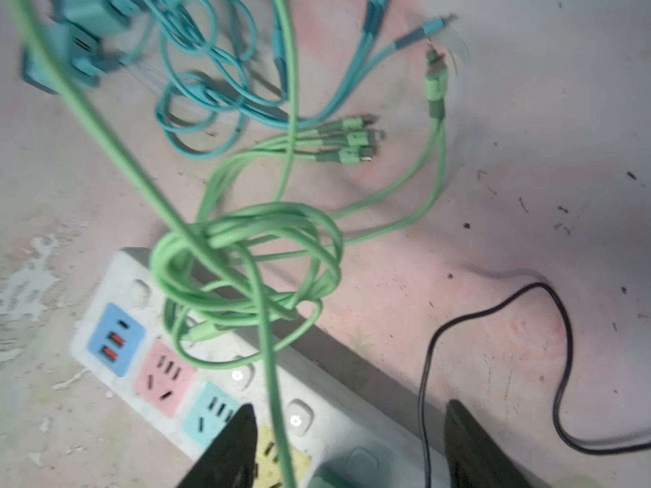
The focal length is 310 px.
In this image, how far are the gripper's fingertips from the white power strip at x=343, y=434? About 3.6 in.
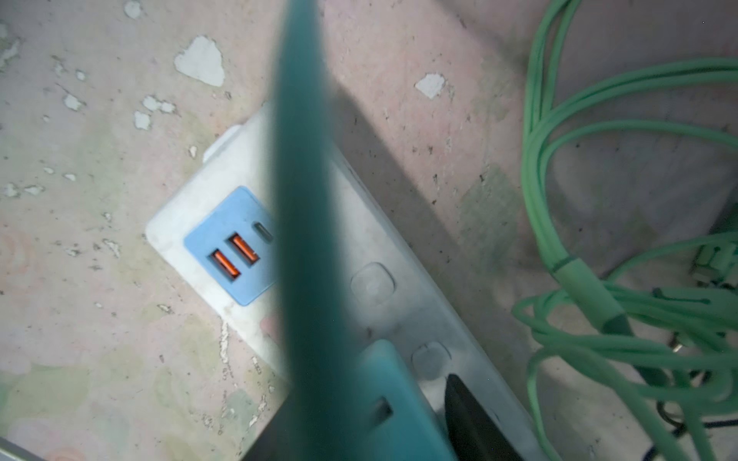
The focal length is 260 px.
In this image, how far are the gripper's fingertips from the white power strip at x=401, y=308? About 1.2 in.
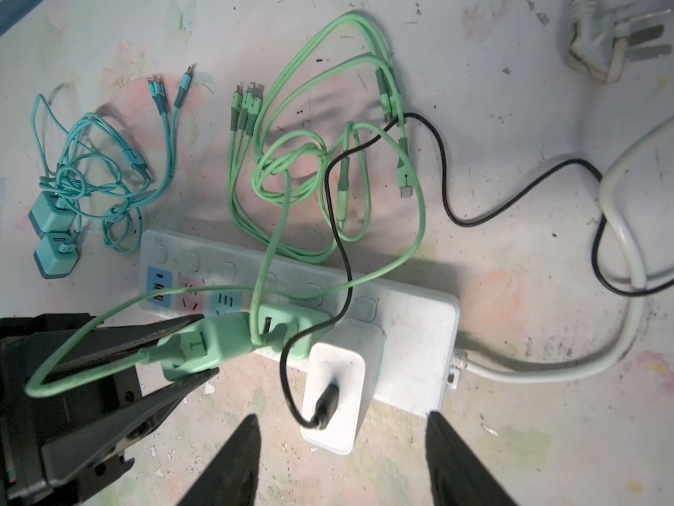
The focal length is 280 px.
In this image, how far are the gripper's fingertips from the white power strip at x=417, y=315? About 4.3 in.
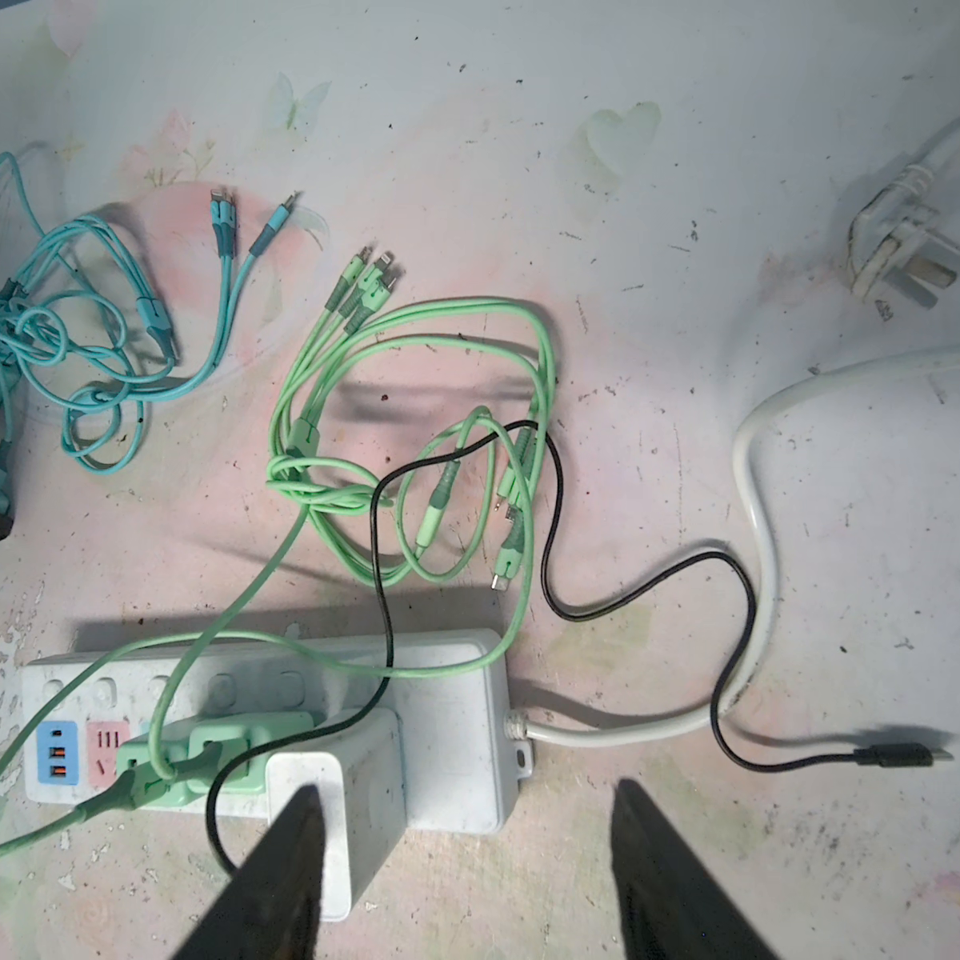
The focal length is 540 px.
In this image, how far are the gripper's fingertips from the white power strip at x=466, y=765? About 5.9 in.
